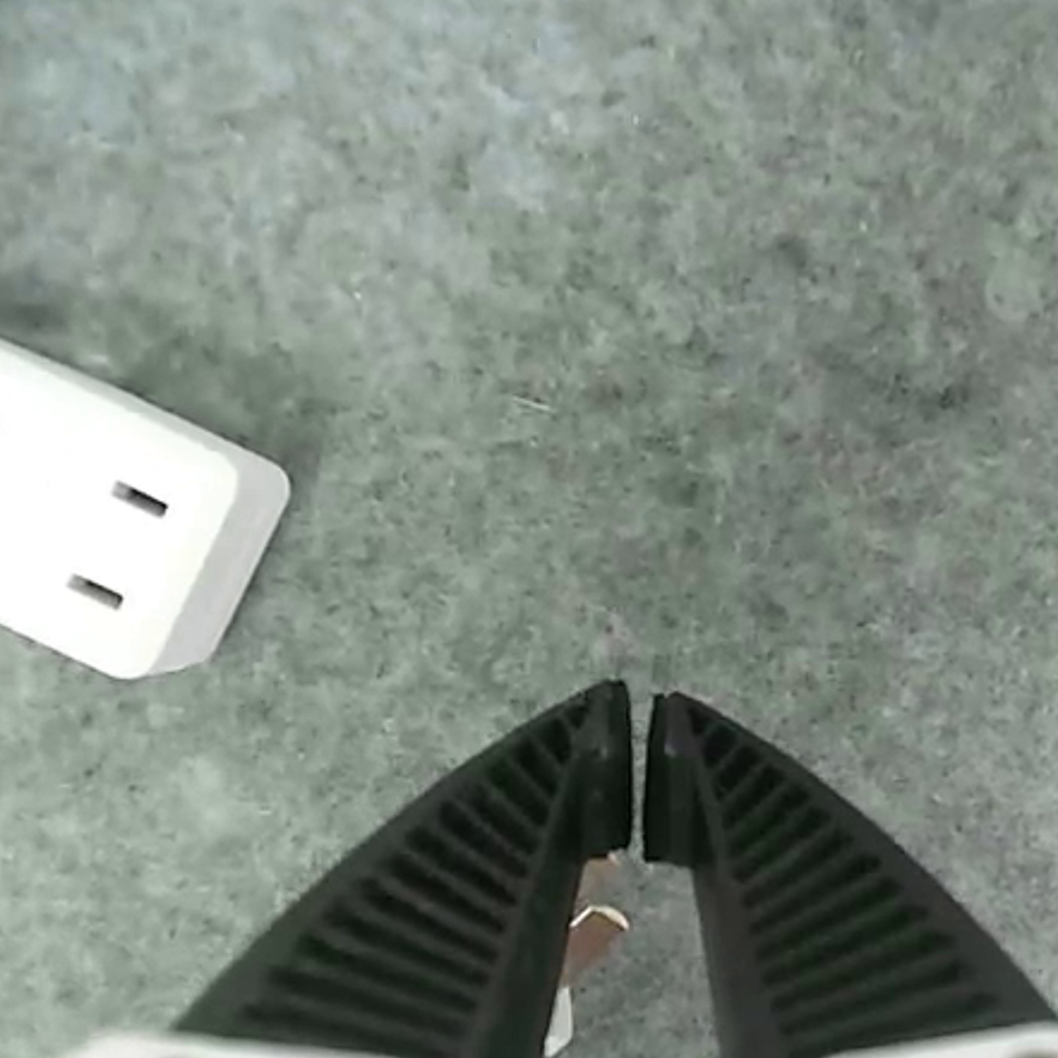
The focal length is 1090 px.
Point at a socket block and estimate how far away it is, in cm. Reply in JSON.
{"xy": [80, 536], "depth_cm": 13.1}
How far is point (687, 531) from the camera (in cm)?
15.3
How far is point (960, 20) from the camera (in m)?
0.155
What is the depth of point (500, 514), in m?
0.151
